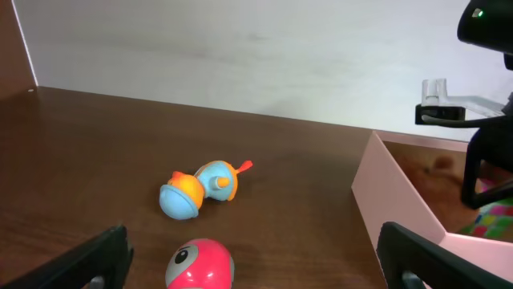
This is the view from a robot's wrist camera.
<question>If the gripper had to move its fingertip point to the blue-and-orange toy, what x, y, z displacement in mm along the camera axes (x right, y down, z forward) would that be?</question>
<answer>[-55, 15, 234]</answer>
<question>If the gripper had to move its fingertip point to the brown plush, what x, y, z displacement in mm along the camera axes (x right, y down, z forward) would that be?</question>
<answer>[254, 20, 266]</answer>
